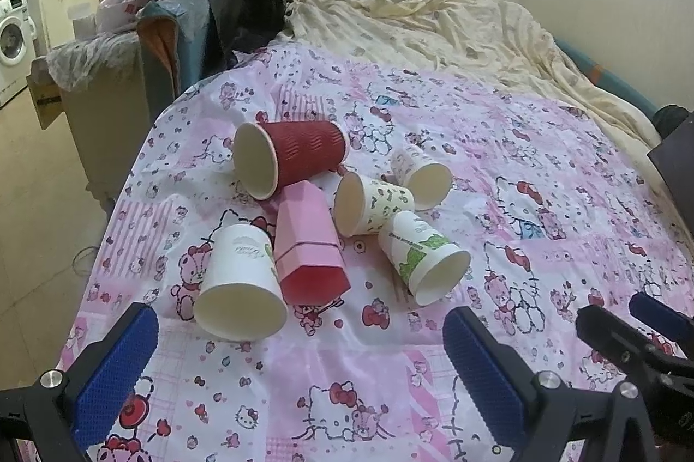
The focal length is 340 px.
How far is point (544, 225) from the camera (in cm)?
41.5
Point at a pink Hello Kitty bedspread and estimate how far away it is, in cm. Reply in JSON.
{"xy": [341, 428], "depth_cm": 21.8}
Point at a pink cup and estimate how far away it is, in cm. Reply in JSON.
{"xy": [311, 268], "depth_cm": 27.3}
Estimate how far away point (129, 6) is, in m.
0.63
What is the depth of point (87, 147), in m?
0.79
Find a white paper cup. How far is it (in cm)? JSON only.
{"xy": [238, 305], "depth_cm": 23.4}
